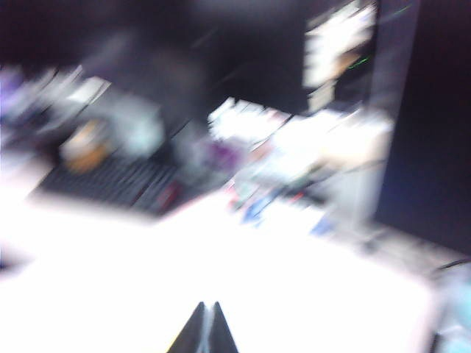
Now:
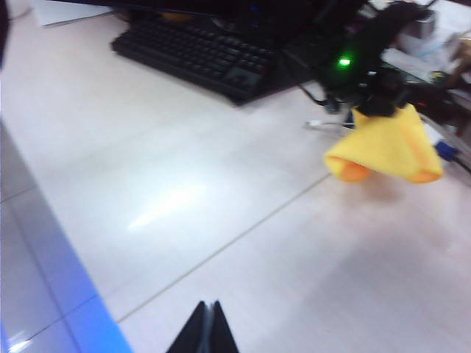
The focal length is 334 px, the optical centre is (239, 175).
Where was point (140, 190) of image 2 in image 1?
[56, 324]
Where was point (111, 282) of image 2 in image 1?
out of view
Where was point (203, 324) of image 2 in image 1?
on the gripper
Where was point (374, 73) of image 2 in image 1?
moved
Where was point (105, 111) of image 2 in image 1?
[21, 255]
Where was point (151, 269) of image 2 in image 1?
out of view
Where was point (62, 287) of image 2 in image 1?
out of view
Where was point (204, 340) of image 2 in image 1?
on the gripper
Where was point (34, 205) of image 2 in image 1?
out of view
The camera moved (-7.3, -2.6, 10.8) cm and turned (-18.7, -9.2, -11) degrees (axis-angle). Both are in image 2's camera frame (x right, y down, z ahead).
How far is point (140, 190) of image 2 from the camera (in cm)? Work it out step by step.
In image 1: (56, 324)
Lens distortion: small
With the camera's turn undone = (56, 324) rotated by (18.7, 9.2, 11) degrees = (118, 174)
Shift in x = 118 - 140 = -22 px
Pixels from centre = 118 - 239 = -121 px
Depth = (focal length * move right - pixels from centre * move ahead) / shift = (334 * (-7.3) - (-121) * 10.8) / (-22) = (-2438.2 - (-1306.8)) / (-22) = -1131.4 / (-22) = 51.4 cm
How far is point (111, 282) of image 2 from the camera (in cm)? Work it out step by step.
In image 1: out of view, so can't triangulate
Depth ≈ 42.5 cm
